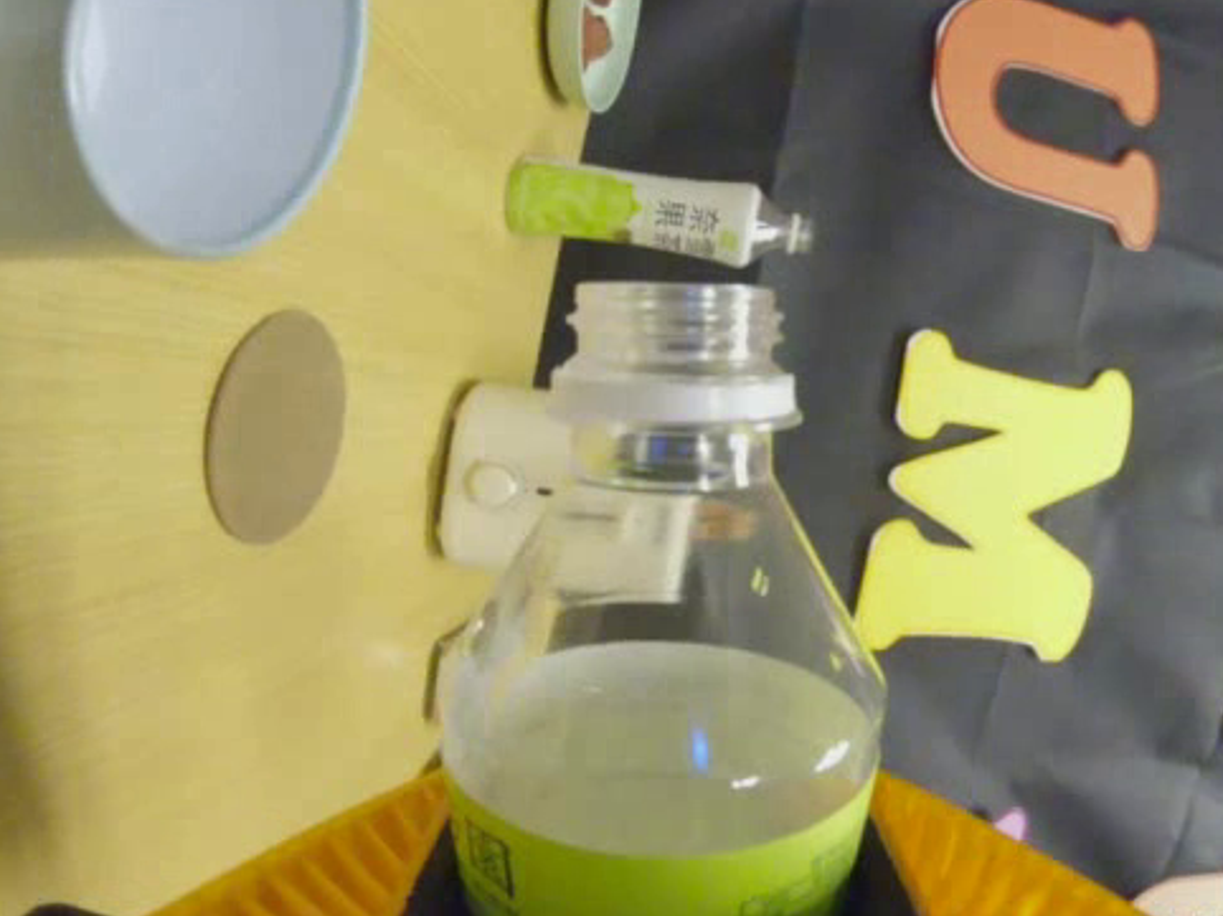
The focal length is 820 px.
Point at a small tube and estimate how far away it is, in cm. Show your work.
Pixel: (648, 206)
Opposite edges: (505, 195), (807, 234)
Size in pixels = sqrt((807 - 505)^2 + (234 - 195)^2) = 305 px
Physical size ≈ 20.6 cm
Depth = focal length * physical size / size in pixels = 820 * 20.6 / 305 = 55.4 cm
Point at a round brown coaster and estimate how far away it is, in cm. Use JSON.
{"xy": [275, 425], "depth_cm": 33.1}
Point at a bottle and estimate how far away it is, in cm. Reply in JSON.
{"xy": [660, 739], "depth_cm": 9.6}
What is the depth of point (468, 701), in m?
0.107
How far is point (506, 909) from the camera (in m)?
0.101
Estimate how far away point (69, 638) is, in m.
0.211
